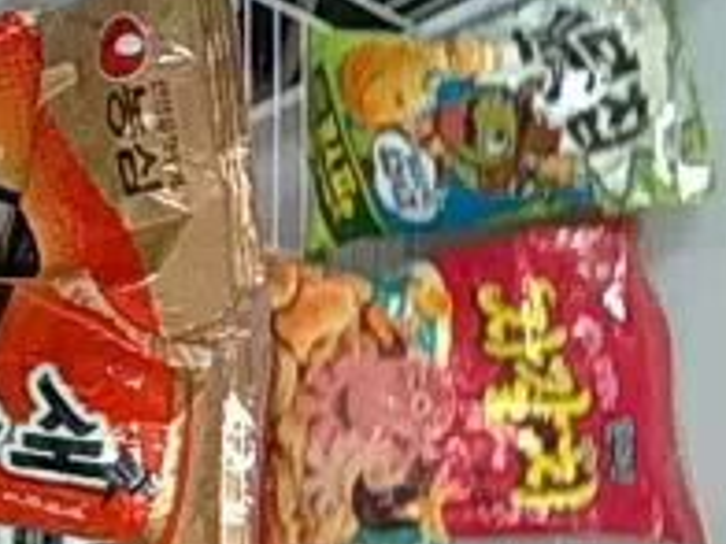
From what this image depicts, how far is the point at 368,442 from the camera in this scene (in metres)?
0.417

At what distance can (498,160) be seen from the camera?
18.20 inches

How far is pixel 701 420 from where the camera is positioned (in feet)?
1.461

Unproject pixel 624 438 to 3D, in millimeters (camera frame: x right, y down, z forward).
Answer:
(127, 83, 419)

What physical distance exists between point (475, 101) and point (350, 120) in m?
0.074

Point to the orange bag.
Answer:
(112, 316)

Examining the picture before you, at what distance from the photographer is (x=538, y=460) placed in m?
0.414

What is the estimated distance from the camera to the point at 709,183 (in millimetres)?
453

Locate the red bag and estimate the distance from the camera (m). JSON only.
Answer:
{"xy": [564, 390], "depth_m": 0.421}

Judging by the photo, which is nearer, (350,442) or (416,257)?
(350,442)

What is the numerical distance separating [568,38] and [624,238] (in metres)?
0.119

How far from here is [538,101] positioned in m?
0.463

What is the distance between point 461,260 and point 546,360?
74 mm

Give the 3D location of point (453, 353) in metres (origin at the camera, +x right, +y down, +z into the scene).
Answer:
(0.045, 0.042, 0.429)

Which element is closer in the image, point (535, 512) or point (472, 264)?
point (535, 512)

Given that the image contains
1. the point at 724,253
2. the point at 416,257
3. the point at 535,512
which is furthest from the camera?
the point at 416,257

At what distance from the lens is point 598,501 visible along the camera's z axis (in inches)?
16.23

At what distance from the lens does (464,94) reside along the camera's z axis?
1.557 ft

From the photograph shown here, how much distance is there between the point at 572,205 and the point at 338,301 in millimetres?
140
